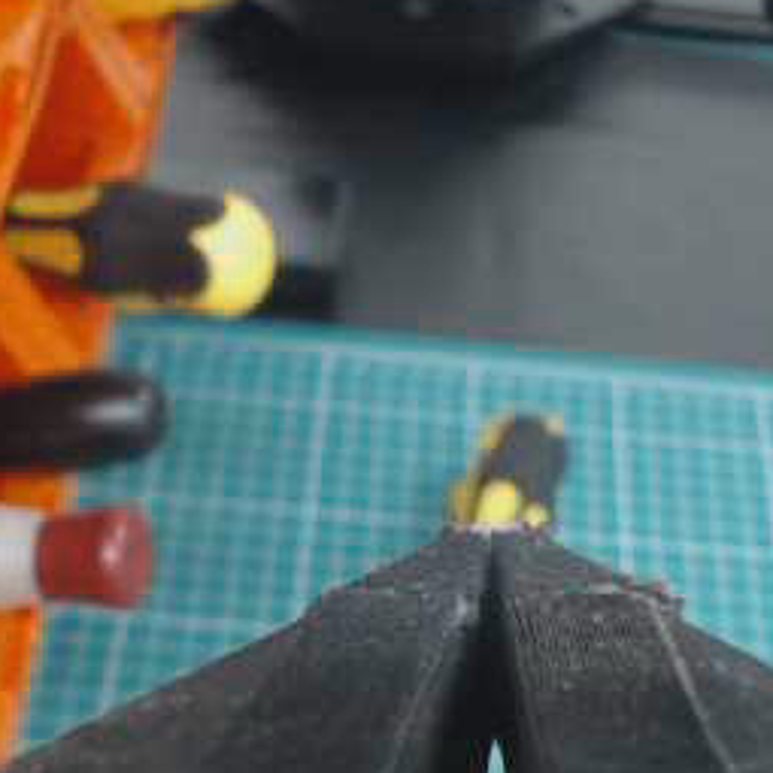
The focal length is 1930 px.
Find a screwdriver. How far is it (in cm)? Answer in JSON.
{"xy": [83, 419], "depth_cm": 35.9}
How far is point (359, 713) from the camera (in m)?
0.10
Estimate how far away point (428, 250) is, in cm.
69.2
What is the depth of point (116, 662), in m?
0.53
